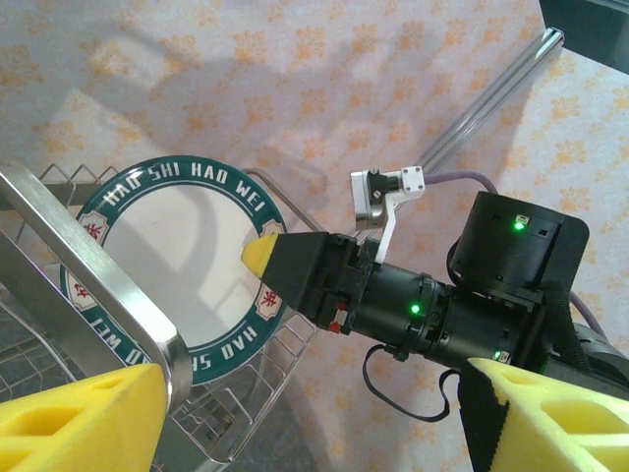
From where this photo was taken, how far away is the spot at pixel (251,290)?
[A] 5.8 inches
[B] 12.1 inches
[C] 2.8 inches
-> [B]
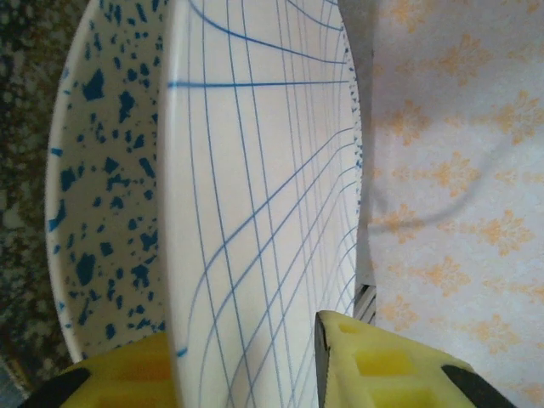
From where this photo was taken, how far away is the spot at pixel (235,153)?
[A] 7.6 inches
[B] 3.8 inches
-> [B]
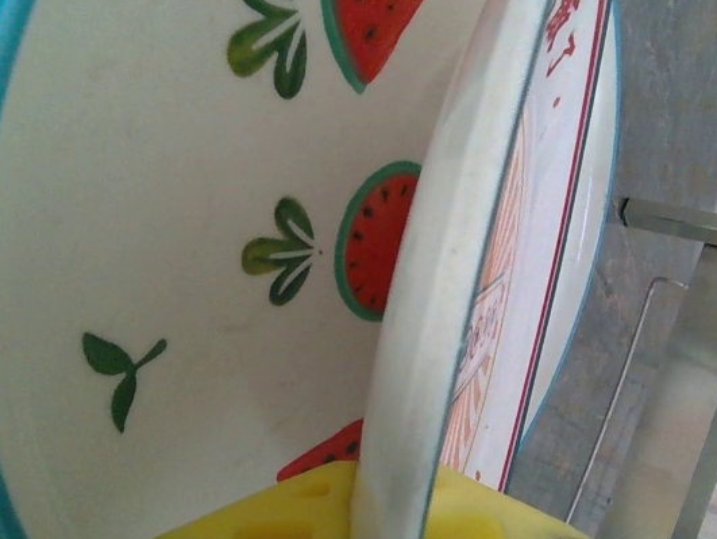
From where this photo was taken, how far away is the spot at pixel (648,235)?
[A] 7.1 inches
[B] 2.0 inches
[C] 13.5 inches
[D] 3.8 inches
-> [C]
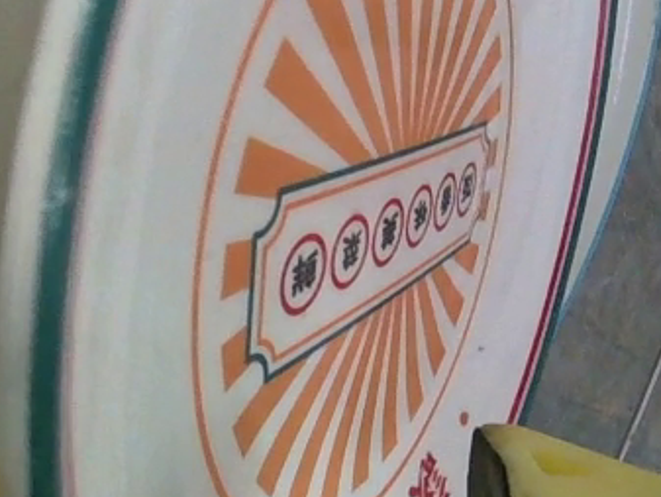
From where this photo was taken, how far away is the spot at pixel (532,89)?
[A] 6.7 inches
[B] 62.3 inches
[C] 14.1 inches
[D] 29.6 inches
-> [A]
